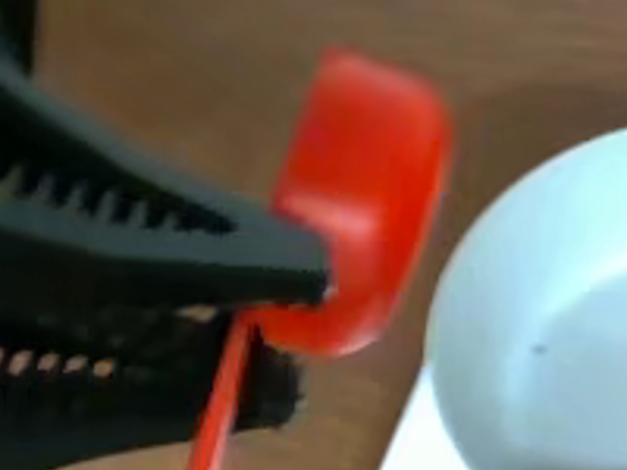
The point at column 227, row 252 closer than the point at column 493, row 324? Write 1 for yes and 0 for no. 1
The point at column 556, row 26 closer than the point at column 600, row 415? Write 1 for yes and 0 for no. 0
The point at column 377, row 29 closer than the point at column 142, row 427? Write 1 for yes and 0 for no. 0
At what distance from the camera does the point at column 45, row 23 appear? Round it. ~51 cm
